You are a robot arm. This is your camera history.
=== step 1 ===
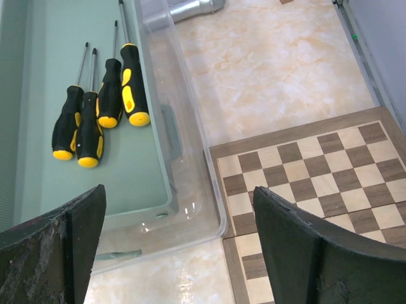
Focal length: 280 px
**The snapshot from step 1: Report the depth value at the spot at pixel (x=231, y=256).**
381 millimetres.

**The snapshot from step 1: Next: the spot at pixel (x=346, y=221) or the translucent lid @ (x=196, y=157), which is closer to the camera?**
The spot at pixel (x=346, y=221).

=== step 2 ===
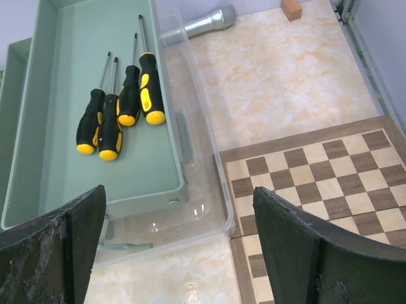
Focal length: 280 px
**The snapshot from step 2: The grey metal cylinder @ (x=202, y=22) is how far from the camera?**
609 millimetres.

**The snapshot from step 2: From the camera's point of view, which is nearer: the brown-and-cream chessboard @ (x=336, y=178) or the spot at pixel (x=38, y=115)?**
The spot at pixel (x=38, y=115).

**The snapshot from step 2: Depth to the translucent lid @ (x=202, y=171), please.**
487 millimetres.

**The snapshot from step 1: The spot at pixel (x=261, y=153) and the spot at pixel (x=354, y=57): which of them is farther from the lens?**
The spot at pixel (x=354, y=57).

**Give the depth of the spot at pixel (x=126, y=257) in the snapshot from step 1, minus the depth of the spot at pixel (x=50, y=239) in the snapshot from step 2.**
227 millimetres.

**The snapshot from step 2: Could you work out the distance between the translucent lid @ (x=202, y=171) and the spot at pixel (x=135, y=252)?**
198 millimetres.

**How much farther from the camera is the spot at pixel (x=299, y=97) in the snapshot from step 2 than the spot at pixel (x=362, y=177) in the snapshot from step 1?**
124 millimetres.

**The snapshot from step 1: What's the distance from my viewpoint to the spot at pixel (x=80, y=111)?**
276 millimetres.

